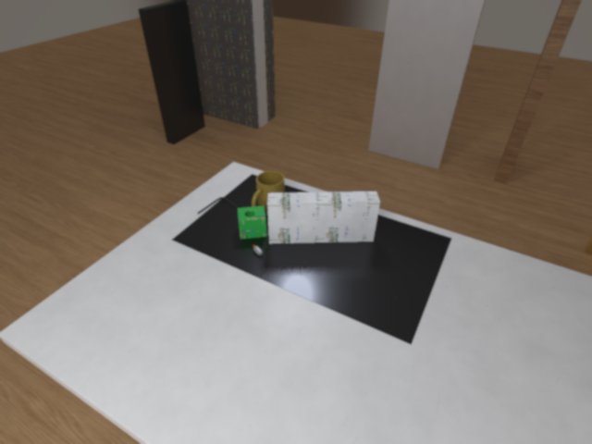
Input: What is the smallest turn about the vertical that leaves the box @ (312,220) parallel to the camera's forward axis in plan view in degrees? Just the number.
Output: 87
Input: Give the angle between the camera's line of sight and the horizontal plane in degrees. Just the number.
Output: 39
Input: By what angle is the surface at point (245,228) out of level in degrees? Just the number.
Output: 90
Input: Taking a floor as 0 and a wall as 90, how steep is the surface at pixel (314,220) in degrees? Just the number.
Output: 90
